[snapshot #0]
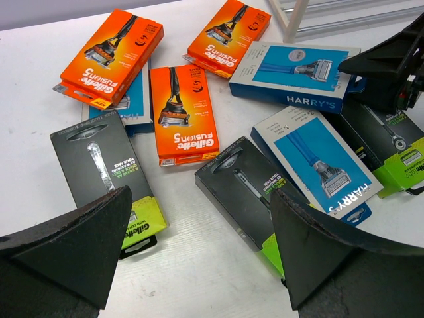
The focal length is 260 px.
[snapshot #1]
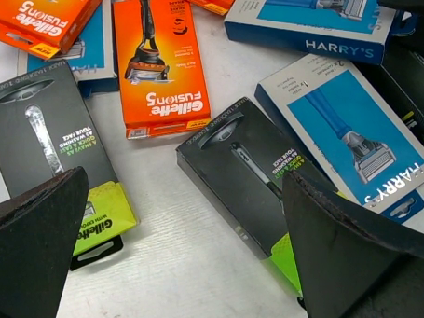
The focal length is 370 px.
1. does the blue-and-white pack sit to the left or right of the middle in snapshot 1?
right
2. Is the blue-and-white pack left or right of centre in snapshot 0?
right
